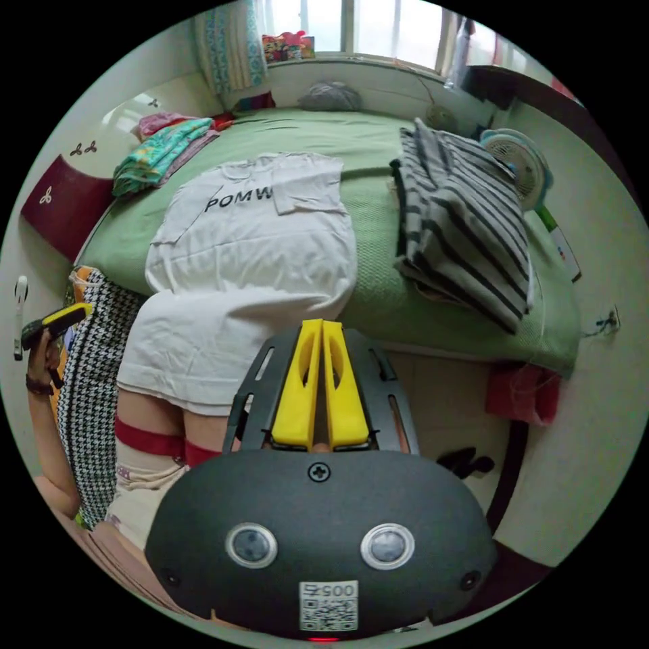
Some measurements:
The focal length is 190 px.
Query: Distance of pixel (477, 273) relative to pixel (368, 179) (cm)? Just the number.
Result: 34.4
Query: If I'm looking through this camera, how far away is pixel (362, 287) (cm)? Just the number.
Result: 28.1
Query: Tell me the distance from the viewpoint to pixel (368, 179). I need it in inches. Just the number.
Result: 13.8
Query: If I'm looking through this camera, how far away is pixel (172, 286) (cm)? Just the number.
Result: 32.1
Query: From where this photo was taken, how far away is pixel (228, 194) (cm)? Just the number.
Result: 34.7
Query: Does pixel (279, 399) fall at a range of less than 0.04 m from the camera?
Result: no
